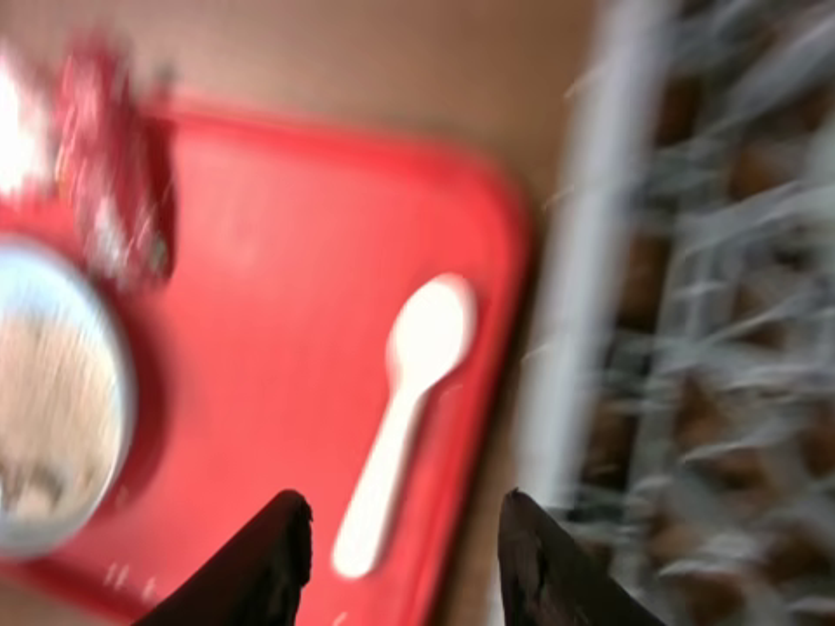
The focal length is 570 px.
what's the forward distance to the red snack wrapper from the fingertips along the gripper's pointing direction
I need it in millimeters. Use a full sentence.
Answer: The red snack wrapper lies ahead of the gripper tips, along the gripper axis, by 237 millimeters.
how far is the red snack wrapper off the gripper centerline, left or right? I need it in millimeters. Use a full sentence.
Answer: The horizontal offset in the image from the tool tip to the red snack wrapper is 162 millimeters left.
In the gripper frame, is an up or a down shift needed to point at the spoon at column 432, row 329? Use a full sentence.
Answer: To aim directly at the spoon at column 432, row 329, the end effector must shift, in its own frame, down.
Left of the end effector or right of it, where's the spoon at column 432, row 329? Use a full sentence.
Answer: To line up with the spoon, the gripper must shift right.
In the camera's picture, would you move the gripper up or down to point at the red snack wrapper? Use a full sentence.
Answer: In my own camera frame, to point at the red snack wrapper I have to go up.
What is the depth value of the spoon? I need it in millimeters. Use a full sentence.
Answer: In camera coordinates, the spoon has a depth of 284 millimeters.
